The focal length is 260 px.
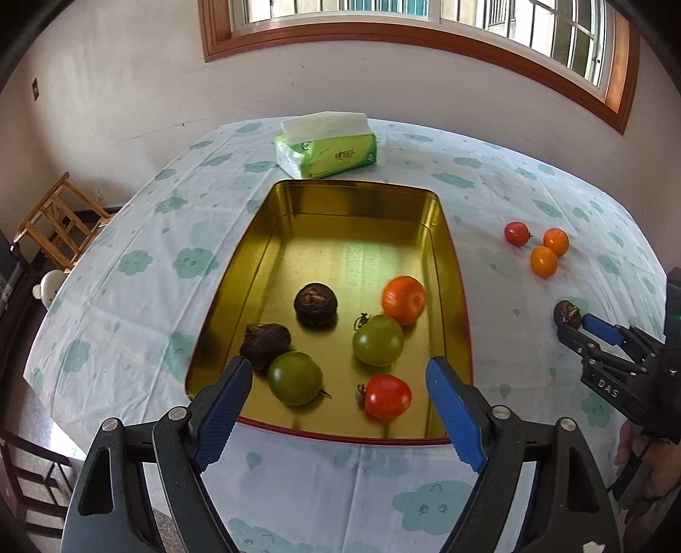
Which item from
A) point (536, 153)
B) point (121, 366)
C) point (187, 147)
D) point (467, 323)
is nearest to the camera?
point (467, 323)

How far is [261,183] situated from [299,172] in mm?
66

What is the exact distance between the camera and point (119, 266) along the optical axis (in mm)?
264

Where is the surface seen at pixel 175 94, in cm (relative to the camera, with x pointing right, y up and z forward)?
(-66.3, 79.3, 68.5)

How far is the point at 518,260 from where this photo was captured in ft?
0.85

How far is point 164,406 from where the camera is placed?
0.548 feet

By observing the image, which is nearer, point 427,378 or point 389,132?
point 427,378

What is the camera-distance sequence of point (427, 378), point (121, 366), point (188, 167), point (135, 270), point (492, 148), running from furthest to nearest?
point (492, 148) > point (188, 167) > point (135, 270) > point (121, 366) > point (427, 378)

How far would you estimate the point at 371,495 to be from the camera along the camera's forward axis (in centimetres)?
13.5

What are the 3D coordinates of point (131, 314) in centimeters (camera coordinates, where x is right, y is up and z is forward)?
(-22.6, -2.7, 22.0)

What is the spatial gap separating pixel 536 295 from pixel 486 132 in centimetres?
70.1

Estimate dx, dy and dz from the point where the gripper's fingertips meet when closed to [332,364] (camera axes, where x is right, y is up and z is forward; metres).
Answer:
(-0.005, -0.023, 0.064)

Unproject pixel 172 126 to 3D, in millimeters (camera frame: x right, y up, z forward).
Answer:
(-726, 709, 811)

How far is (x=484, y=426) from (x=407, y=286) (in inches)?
5.87

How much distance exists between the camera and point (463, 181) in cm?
36.1

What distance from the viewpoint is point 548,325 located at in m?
0.21

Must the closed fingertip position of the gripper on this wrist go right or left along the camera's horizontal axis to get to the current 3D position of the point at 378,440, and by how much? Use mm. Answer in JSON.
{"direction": "right", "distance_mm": 21}

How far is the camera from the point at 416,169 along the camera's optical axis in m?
0.38

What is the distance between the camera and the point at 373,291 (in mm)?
236

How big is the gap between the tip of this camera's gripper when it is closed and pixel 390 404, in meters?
0.06

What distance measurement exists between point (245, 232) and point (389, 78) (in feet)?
2.41

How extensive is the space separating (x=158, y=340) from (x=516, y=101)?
39.71 inches

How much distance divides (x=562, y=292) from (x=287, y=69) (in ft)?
3.00

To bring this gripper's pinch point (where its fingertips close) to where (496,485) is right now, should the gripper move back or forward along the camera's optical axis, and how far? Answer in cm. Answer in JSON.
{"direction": "back", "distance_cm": 9.0}

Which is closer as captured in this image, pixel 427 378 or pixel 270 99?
pixel 427 378

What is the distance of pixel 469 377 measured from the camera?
5.37 inches

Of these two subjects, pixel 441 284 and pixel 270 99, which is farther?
pixel 270 99
